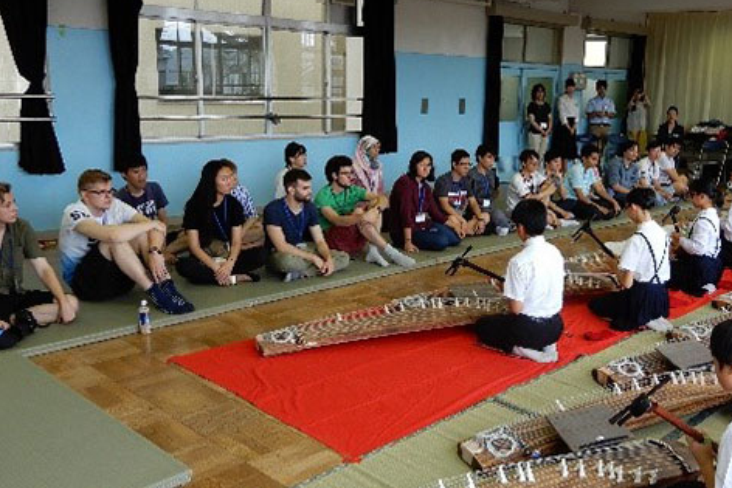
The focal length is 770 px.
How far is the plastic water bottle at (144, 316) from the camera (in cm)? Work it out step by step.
Edges: (142, 298), (145, 334)
Real span: about 21.2 cm
Span in the image = sqrt((145 - 142)^2 + (334 - 298)^2) = 36 px
Depth = focal length * real span / span in the image = 770 * 21.2 / 36 = 453.4 cm
